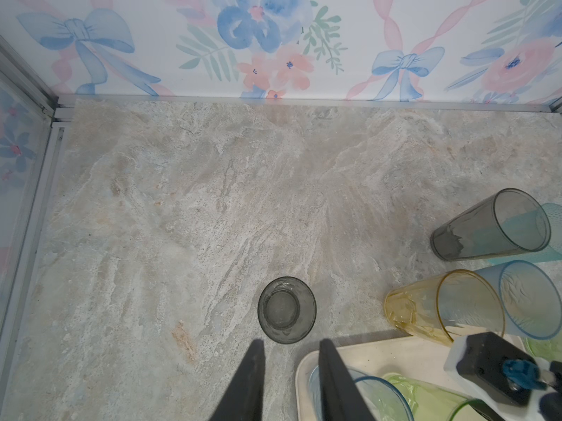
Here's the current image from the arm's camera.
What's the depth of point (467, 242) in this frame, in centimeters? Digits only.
34.2
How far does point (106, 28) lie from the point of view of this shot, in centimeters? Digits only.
38.1
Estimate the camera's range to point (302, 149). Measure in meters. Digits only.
0.462
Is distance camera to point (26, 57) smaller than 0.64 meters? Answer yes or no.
yes
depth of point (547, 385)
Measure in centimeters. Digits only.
12.9
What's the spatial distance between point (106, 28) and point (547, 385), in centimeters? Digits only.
60.9
